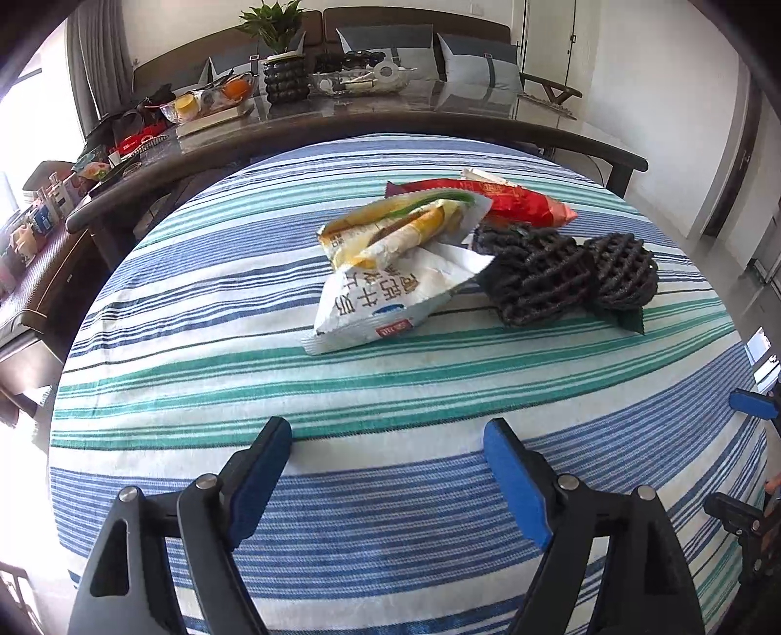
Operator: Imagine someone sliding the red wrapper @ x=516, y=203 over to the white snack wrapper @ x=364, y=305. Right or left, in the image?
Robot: left
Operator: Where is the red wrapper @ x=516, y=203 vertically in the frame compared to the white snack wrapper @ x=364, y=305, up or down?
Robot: up
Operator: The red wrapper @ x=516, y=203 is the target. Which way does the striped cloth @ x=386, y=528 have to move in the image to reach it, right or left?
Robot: right
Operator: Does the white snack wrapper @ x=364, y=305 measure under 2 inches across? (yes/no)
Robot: Yes.
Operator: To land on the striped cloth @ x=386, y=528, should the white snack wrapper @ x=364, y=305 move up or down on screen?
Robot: down
